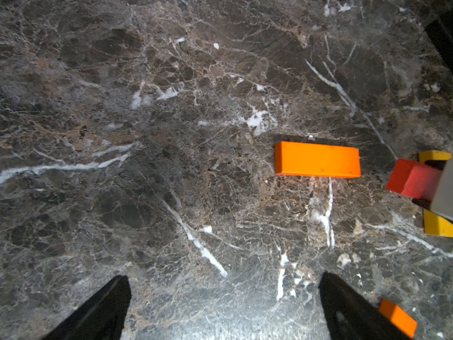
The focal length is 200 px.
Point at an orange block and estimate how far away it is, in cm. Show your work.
Pixel: (301, 159)
Edges: (316, 176), (318, 144)
Apparent size = √((318 − 316)² + (176 − 144)²) = 32 px
True size ≈ 3.0 cm
Distance = focal length × true size / apparent size = 200 × 3.0 / 32 = 18.8 cm
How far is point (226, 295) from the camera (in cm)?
17.3
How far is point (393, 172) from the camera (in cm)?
18.5
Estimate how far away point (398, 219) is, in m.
0.222
